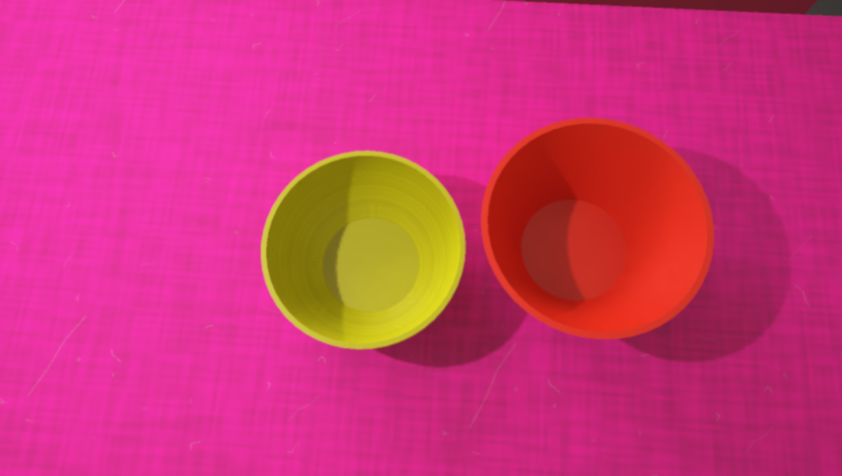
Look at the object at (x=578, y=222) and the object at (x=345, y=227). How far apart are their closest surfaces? 1.3 centimetres
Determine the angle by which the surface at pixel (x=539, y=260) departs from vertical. 90°
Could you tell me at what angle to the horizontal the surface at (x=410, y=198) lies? 56°
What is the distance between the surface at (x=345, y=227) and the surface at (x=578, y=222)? 16.7 centimetres
